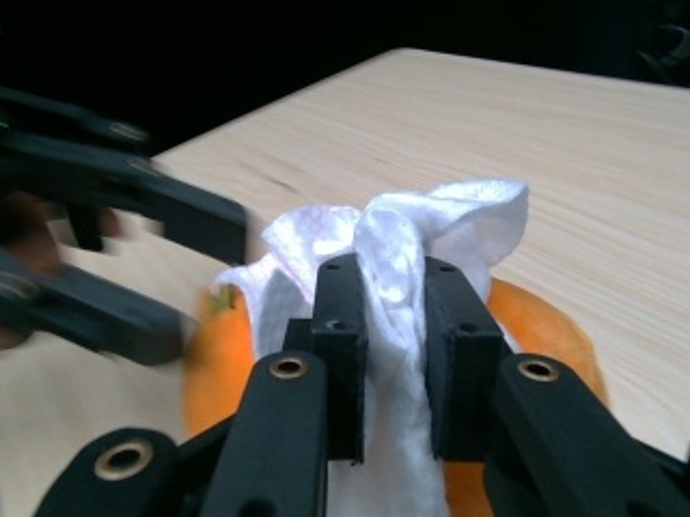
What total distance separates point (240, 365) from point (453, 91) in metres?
0.483

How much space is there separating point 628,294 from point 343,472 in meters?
0.237

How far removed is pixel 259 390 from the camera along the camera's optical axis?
0.208 feet

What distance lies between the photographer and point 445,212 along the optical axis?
10.3 cm

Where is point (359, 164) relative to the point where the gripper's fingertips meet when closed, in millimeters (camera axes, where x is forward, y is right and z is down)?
(316, 5, -92)

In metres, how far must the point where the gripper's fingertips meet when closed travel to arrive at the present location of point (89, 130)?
0.130

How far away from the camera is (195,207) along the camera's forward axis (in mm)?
154

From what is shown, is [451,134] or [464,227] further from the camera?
[451,134]

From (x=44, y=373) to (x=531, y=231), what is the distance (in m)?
0.326

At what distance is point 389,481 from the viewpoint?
0.082 metres

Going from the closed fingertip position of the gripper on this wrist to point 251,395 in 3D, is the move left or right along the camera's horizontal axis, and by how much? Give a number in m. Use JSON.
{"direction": "left", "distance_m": 0.020}

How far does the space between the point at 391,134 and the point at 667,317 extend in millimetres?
295

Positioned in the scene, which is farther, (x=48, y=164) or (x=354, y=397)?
(x=48, y=164)

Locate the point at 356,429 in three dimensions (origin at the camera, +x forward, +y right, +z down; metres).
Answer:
(0.075, 0.002, 0.028)

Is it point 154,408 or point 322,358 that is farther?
point 154,408

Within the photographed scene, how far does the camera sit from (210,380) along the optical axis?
0.114 metres

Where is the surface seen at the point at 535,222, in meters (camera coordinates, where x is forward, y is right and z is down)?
(0.322, 0.130, -0.024)

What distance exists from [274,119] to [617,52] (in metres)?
1.421

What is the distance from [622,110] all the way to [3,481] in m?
0.526

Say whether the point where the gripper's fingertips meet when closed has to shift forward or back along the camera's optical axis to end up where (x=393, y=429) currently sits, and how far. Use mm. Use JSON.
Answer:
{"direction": "back", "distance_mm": 30}

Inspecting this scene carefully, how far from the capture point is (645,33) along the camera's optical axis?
58.47 inches

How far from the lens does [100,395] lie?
0.265 m

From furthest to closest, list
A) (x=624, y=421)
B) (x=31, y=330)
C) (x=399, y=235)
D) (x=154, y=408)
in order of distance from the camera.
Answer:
(x=154, y=408) > (x=624, y=421) > (x=31, y=330) > (x=399, y=235)

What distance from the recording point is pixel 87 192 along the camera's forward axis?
0.167 meters

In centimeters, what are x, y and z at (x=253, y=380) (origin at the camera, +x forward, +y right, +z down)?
(6.5, -1.3, 1.7)

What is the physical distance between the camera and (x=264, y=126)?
0.534m

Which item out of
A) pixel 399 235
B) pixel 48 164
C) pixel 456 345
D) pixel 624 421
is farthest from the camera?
pixel 624 421
